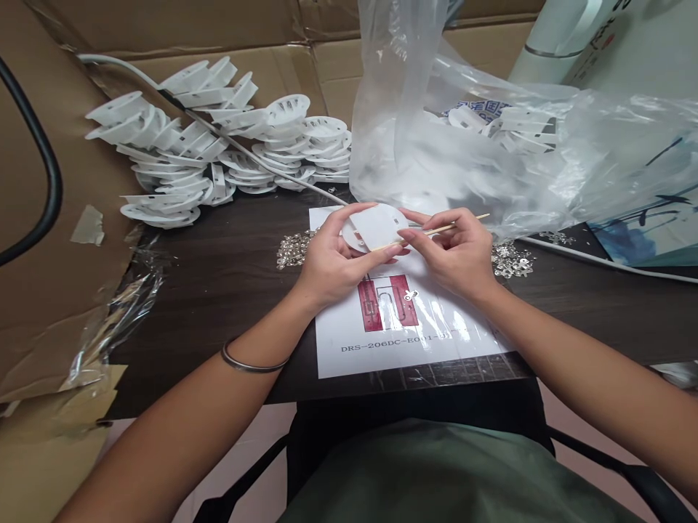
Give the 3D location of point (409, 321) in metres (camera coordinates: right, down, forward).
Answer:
(0.068, 0.089, 0.250)

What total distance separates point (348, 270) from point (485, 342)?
179 mm

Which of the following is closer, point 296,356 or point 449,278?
point 449,278

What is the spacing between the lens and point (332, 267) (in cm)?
20.9

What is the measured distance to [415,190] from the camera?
32.3cm

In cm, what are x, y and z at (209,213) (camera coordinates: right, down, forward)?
(-21.5, -10.0, 38.8)

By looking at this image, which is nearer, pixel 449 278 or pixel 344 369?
pixel 449 278

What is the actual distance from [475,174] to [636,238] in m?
0.219

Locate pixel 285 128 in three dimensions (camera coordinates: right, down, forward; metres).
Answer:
(-0.079, -0.224, 0.301)

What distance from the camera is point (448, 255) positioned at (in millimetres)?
204

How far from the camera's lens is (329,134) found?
324mm

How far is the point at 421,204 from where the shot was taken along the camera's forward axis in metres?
0.324

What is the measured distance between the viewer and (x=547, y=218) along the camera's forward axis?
0.227 meters

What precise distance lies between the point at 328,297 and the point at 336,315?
0.200 ft

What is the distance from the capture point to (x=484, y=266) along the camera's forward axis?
0.199 m

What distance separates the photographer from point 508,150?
11.91 inches

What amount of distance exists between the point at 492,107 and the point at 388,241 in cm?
34.3

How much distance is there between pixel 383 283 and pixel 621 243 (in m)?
0.300

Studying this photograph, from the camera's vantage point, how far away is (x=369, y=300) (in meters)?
0.269

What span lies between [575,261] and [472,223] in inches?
7.74
